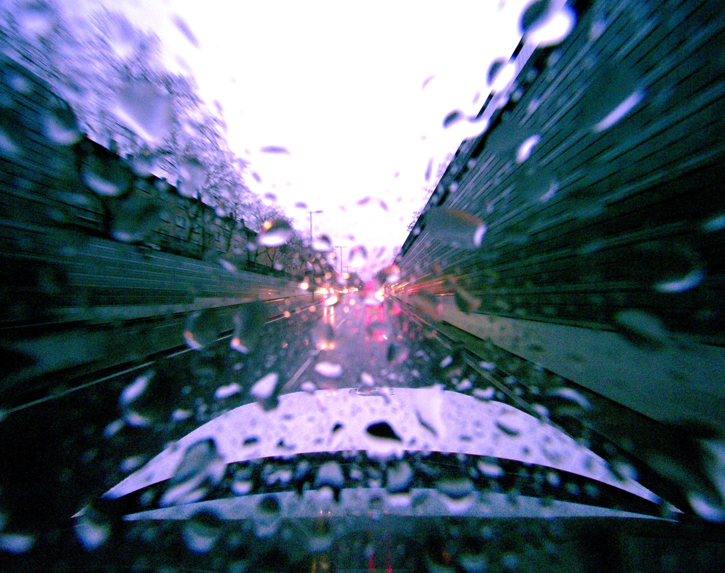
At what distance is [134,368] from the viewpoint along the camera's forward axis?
5296 millimetres

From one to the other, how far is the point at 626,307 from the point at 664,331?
0.44 m

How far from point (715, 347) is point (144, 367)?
7981 millimetres

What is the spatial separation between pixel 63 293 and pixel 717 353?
341 inches

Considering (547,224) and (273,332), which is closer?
(547,224)

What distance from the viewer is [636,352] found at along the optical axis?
286 cm

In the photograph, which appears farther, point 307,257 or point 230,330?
point 307,257

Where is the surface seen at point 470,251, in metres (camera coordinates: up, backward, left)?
(0.95, -7.69, -2.91)

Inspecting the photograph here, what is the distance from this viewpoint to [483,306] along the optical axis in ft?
22.8

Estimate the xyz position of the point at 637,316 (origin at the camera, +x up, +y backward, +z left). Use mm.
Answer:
(-328, -2893, -2878)

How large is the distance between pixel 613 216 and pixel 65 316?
841cm

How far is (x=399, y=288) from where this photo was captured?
28.7 m

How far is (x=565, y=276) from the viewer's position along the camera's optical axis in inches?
155

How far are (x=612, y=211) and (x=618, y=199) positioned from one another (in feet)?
0.45

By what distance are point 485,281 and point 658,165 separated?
421cm

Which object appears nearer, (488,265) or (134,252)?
(488,265)

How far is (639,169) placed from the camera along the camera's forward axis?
9.29 feet

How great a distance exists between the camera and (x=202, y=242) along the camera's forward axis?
44.9m

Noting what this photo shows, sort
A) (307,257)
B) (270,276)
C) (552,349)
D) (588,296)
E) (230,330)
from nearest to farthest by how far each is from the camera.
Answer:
(588,296) → (552,349) → (230,330) → (270,276) → (307,257)

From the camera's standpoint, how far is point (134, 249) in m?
16.1

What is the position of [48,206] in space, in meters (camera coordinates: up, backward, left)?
(1.33, -4.64, 5.46)

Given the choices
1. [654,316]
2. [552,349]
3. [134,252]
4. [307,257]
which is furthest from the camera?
[307,257]

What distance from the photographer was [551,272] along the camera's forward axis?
426 cm
